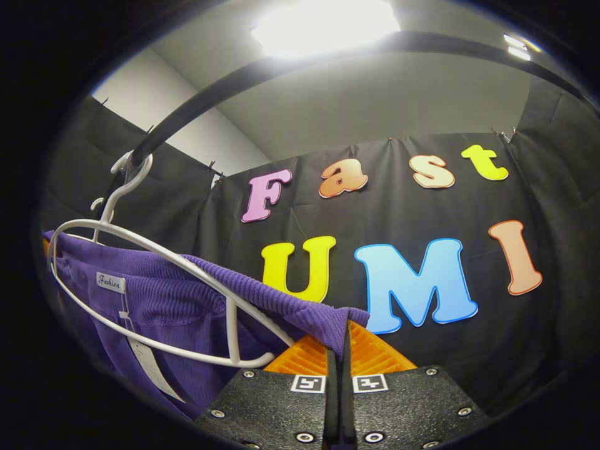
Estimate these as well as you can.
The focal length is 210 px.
What's the range from the camera to the point at (280, 126)? Roughly is fine. Don't use digits.
Answer: Eighty-five inches
Along the viewing direction, how far away is the point at (360, 270)? Roughly is fine. Don't use digits.
Answer: Twenty-two inches
Tell me the distance from the viewpoint to the point at (475, 284). Roughly is fine. Don't use digits.
Answer: Fifteen inches
Compute the norm of the vector from the point at (475, 284) to the point at (420, 307). Roughly is fine. Don't use digits.
Answer: Seven inches
Tell me if the point at (310, 174) is farther away than the point at (394, 131). Return a boolean.
Answer: False
How far does the camera sit from the point at (420, 307)? Roughly is fine. Don't use digits.
Answer: Sixteen inches
